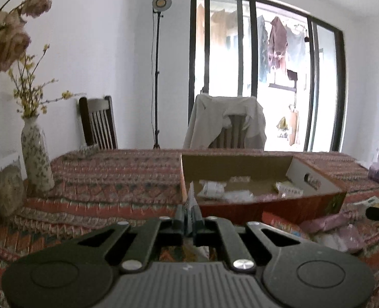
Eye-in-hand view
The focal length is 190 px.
[INFO] the open cardboard box @ (266, 209) range from camera (millimeters): 262
[INFO] the surface at (266, 25) behind the patterned tabletop @ (118, 176) (depth) (millimeters): 1881
[INFO] depth to the surface at (113, 25) (millimeters): 1074
[INFO] the surface at (308, 133) compared to the surface at (77, 55), nearer: surface at (77, 55)
[INFO] range the surface at (113, 25) to the patterned tabletop @ (118, 176) (millimeters): 1211
[INFO] nearer the camera, the surface at (266, 66) or the surface at (99, 81): surface at (99, 81)
[INFO] the surface at (59, 82) distance from lens (millimeters): 595
